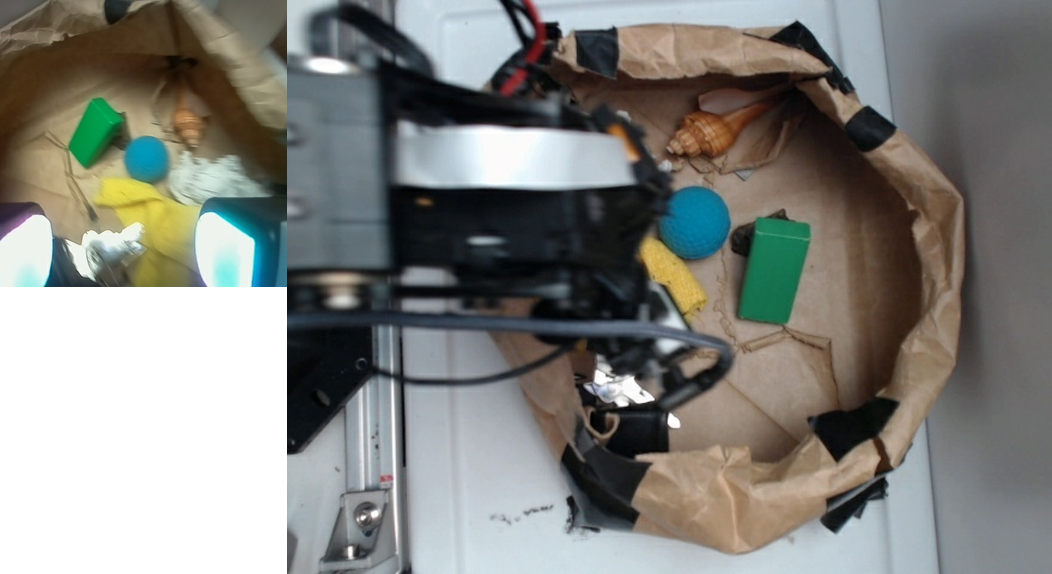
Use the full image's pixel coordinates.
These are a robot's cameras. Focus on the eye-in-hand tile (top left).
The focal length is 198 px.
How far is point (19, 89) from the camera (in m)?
0.185
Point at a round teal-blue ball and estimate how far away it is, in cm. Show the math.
Pixel: (146, 158)
Opposite edges: (147, 136), (147, 182)
Apparent size = 182 - 136 = 46 px
Physical size ≈ 4.1 cm
Depth = focal length * physical size / apparent size = 198 * 4.1 / 46 = 17.6 cm
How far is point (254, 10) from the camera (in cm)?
18.2
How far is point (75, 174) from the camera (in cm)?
19.6
